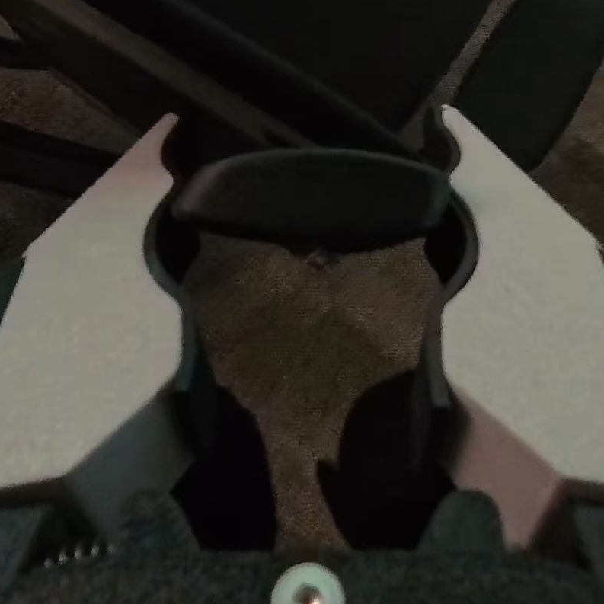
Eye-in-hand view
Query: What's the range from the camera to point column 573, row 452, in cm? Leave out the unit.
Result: 6.8
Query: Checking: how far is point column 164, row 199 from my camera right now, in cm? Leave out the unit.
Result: 10.2
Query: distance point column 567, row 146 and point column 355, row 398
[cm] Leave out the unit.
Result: 61.9
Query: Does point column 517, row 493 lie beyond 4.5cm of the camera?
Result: Yes
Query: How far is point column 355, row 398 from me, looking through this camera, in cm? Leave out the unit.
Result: 108.5
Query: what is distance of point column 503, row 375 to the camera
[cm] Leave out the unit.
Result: 7.6
